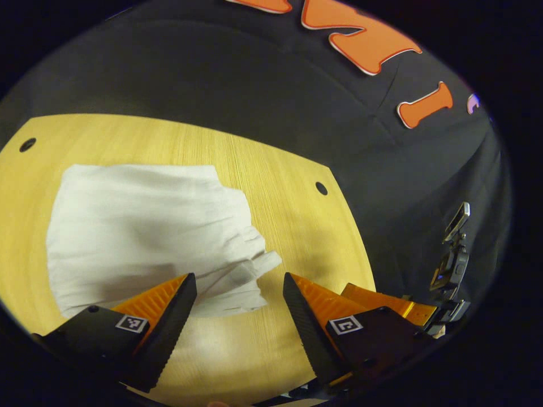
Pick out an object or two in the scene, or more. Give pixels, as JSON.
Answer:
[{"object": "worktop", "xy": [287, 169]}, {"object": "white trousers", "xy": [145, 226]}]

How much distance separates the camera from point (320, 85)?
324 mm

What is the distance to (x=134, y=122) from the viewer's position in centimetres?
29.7

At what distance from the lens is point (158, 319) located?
6.5 centimetres

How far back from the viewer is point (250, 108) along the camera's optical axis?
0.381m

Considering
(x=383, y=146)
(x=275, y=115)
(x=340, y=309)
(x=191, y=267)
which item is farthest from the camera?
(x=383, y=146)

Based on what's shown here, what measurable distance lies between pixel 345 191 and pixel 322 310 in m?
0.740

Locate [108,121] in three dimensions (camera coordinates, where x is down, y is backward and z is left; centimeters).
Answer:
(-23.3, -25.3, 37.1)

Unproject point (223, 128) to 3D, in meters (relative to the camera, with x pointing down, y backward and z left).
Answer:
(-0.229, -0.433, 0.122)

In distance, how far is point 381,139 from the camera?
51.9 cm

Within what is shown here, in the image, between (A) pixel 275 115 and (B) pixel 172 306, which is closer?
(B) pixel 172 306

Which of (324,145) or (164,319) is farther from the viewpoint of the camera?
(324,145)

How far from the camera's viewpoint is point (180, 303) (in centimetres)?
9.6

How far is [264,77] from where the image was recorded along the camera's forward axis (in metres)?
0.292

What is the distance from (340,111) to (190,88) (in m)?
0.375

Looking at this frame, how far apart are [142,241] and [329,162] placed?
0.665m

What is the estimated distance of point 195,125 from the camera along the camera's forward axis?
400 mm

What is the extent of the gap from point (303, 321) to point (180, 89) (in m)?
0.458
